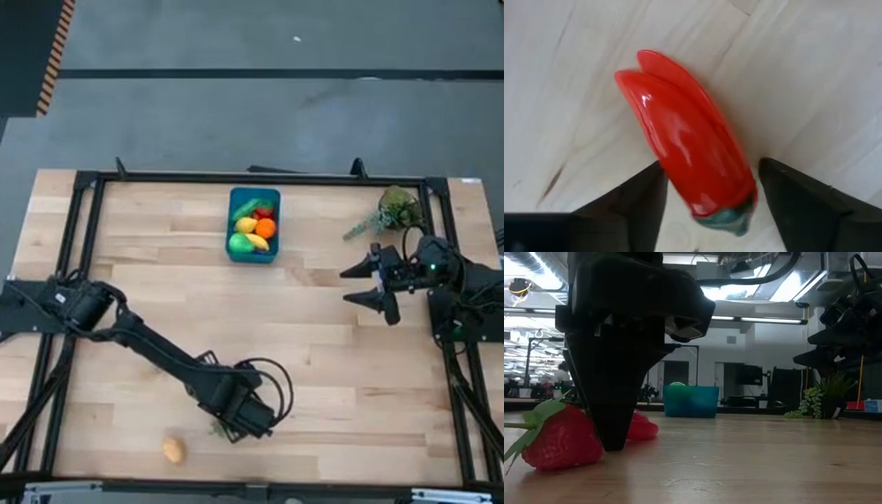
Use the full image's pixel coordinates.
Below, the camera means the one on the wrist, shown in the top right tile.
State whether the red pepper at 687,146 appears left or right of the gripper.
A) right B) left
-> B
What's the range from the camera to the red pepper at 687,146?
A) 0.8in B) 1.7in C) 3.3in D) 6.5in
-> C
